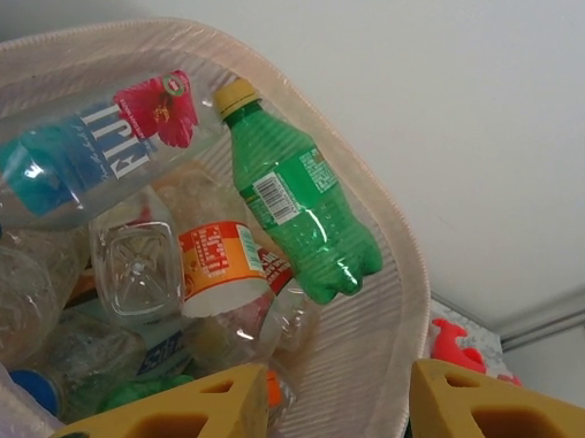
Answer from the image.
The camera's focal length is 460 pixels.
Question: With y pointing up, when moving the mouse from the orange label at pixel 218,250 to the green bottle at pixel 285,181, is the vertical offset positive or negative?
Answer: positive

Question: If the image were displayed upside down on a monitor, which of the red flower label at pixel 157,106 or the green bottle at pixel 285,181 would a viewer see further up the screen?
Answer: the green bottle

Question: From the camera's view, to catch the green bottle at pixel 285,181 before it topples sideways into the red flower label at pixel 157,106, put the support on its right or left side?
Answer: left

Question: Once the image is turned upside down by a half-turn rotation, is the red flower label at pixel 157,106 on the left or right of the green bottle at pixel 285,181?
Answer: right

